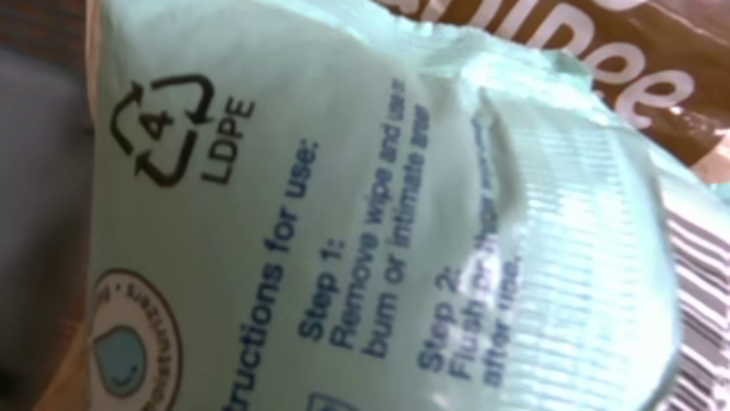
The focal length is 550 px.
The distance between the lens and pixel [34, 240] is three hundred eighty-two millimetres.
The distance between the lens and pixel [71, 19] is three hundred sixty-one millimetres.
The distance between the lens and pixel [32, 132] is four hundred two millimetres.
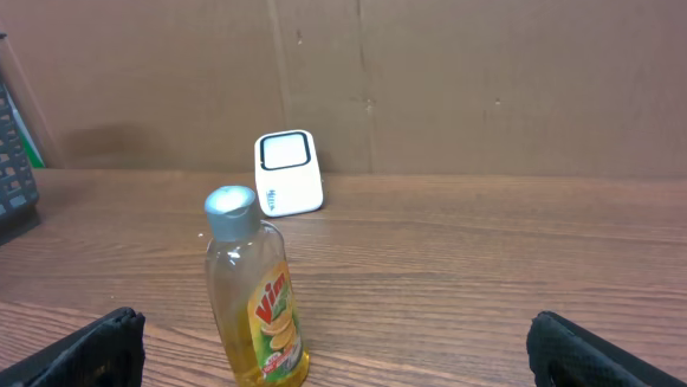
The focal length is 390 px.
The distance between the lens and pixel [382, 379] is two hundred ninety-four millimetres.
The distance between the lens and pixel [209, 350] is three hundred thirty-nine millimetres.
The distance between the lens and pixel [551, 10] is four hundred eighty-three millimetres.
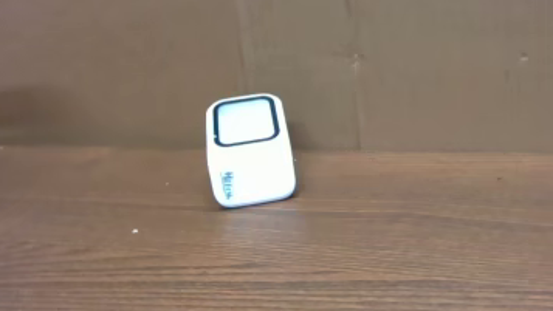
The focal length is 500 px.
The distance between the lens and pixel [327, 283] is four hundred seven millimetres.
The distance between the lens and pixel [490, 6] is five hundred twenty-seven millimetres.
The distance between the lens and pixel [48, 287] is four hundred sixty-nine millimetres.
